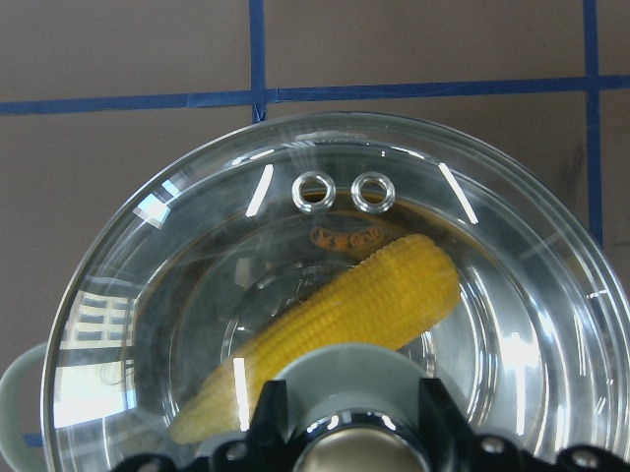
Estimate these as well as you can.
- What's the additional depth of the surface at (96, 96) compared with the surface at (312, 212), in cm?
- 11.0cm
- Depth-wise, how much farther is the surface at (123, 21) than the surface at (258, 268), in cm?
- 9.2cm
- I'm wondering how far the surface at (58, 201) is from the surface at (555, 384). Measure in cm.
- 32.7cm
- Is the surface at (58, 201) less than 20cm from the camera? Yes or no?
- No
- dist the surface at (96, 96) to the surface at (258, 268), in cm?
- 19.5cm
